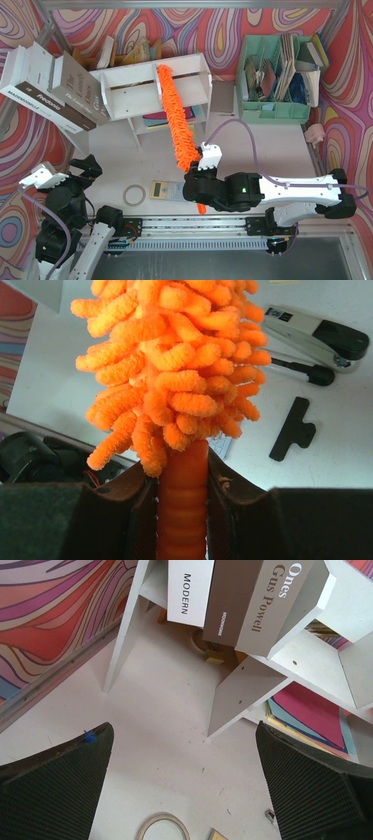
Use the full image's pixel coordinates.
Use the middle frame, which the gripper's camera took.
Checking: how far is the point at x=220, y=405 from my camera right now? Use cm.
10.2 cm
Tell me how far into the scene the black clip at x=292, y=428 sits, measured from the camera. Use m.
0.341 m
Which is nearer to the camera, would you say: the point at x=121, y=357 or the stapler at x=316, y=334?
the point at x=121, y=357
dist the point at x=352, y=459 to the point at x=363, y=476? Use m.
0.025 m
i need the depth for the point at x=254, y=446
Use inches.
14.2 in
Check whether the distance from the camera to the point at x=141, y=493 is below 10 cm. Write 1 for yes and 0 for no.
1
